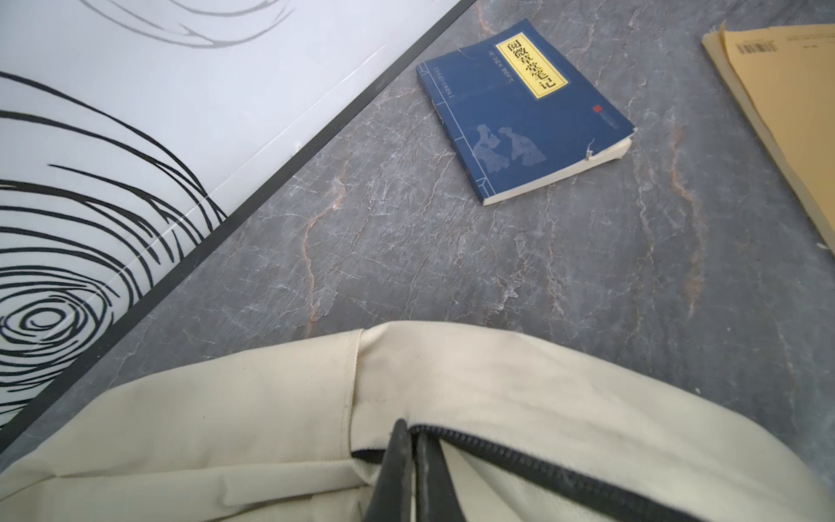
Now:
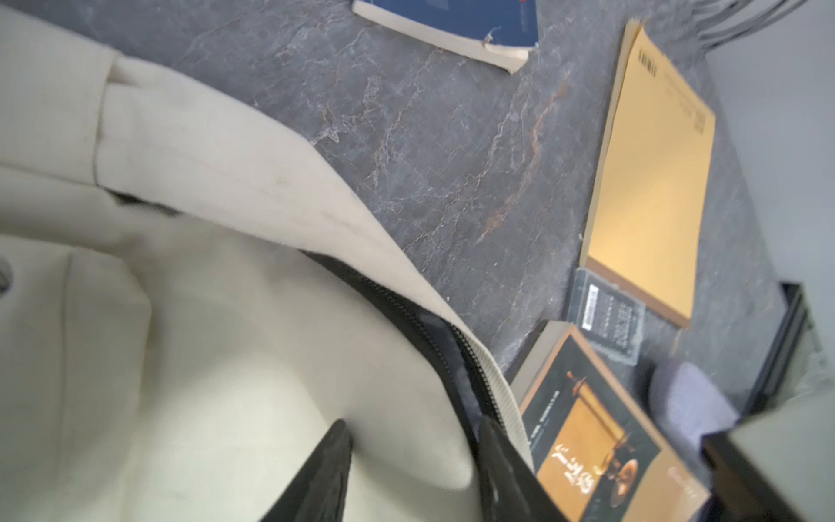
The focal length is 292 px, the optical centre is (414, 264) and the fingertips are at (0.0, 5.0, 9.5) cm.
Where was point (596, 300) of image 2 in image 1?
out of view
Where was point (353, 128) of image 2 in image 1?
[523, 280]
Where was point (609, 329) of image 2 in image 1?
out of view
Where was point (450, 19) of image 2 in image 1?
[552, 162]
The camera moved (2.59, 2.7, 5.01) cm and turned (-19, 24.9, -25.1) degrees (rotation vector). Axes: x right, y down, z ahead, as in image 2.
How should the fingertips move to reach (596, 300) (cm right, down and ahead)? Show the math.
Match in image 1: out of view, so can't triangulate
Depth: about 24.5 cm
Right of the camera = (x - centre x) * depth / focal length = (596 - 414) * 24.5 / 292 = 15.3 cm
Down from the camera = (y - centre y) * depth / focal length = (300 - 264) * 24.5 / 292 = 3.0 cm
Offset = (right, down, depth) - fingertips = (15.3, 3.0, 24.5) - (0.0, 5.0, 9.5) = (15.3, -2.0, 15.0) cm
Between the fingers? no
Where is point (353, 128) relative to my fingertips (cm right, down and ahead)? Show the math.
Match in image 1: (523, 280)
Lens distortion: small, but non-square pixels can throw off triangulation
Depth: about 17.6 cm
Right of the camera: about -3.7 cm
Down from the camera: about -7.7 cm
Offset = (right, down, depth) - fingertips = (-3.7, -7.7, 17.6) - (0.0, 5.0, 9.5) = (-3.7, -12.7, 8.1) cm
Between the fingers? no
